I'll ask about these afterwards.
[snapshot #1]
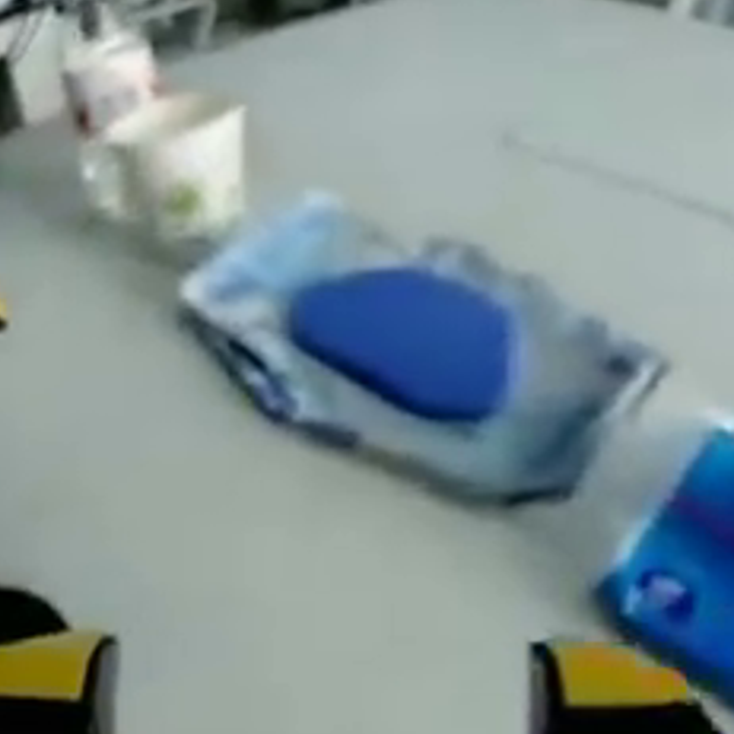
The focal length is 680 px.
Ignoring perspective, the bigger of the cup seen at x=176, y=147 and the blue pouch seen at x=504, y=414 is the blue pouch.
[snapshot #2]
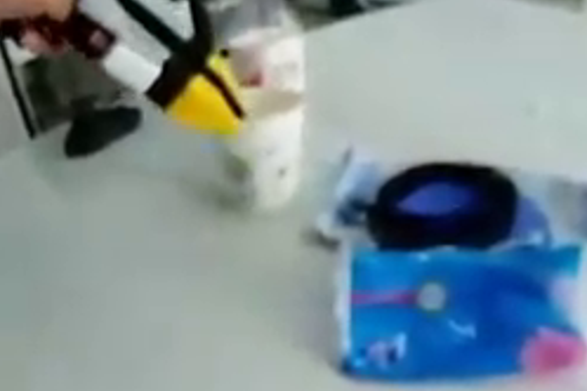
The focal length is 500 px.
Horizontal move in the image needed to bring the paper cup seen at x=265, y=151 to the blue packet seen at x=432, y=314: right.
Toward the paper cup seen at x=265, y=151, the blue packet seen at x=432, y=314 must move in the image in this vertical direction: up.
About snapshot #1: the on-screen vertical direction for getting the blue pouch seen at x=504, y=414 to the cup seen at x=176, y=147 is up
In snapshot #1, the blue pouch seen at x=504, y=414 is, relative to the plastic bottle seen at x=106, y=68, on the right.
